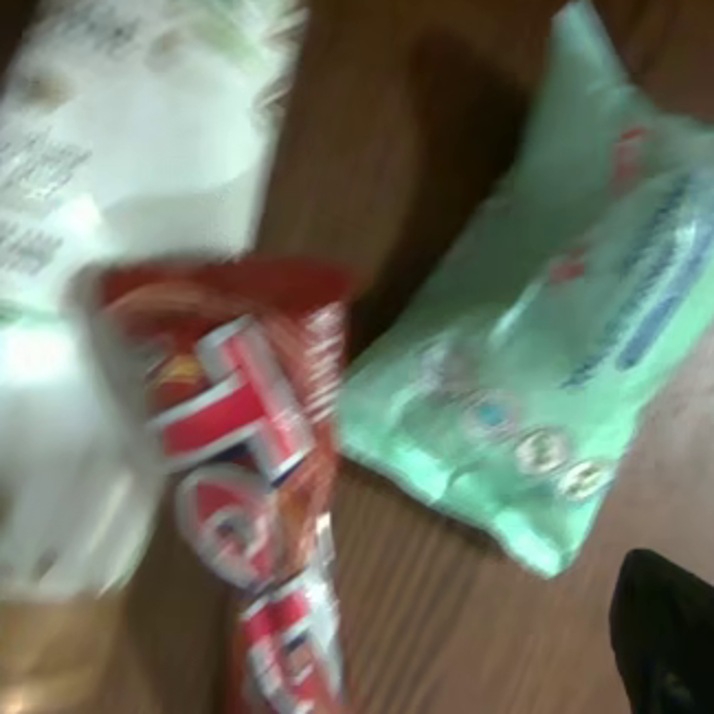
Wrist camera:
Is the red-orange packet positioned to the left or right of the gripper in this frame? Left
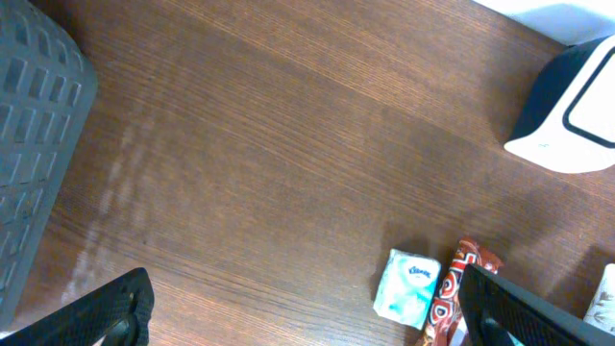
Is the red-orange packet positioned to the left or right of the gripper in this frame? Right
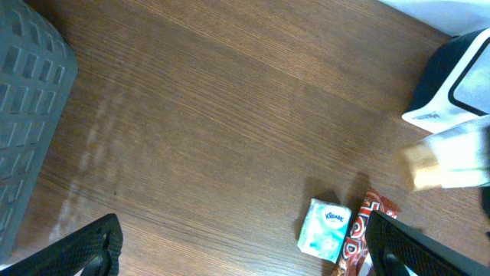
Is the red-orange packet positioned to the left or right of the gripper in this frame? Right
